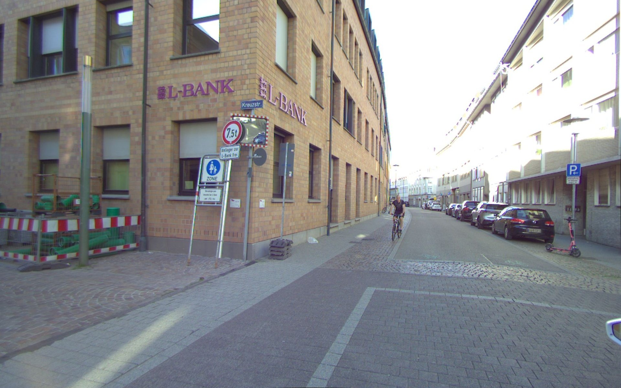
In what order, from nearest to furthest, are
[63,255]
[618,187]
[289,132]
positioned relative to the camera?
[63,255] < [289,132] < [618,187]

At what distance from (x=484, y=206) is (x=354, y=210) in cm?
787

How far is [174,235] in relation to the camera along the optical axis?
28.6 feet

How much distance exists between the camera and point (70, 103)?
10021 mm

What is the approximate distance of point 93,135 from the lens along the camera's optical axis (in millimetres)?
9878

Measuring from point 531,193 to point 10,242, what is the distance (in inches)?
1015

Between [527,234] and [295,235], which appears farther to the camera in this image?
[527,234]

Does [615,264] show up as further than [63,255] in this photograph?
Yes

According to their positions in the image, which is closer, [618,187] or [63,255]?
[63,255]

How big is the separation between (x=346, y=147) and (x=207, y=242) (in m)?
11.5

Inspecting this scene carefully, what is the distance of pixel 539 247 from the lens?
11.2 metres

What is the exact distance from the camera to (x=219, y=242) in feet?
25.4

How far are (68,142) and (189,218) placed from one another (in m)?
5.79

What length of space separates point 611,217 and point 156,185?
53.6ft

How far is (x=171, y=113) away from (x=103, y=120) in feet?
8.61

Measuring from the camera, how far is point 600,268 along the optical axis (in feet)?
25.9

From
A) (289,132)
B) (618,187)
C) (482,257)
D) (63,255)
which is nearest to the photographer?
(63,255)

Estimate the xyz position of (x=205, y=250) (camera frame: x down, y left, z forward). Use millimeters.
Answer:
(1324, 2756, 8185)

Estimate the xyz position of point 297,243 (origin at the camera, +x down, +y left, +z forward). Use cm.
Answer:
(154, 53, 1076)

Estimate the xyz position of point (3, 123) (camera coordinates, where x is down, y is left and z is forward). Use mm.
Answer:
(-2453, 10738, 11065)

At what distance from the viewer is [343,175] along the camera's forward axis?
731 inches

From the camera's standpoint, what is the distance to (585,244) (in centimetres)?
1238

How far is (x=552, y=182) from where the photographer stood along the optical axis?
17827mm
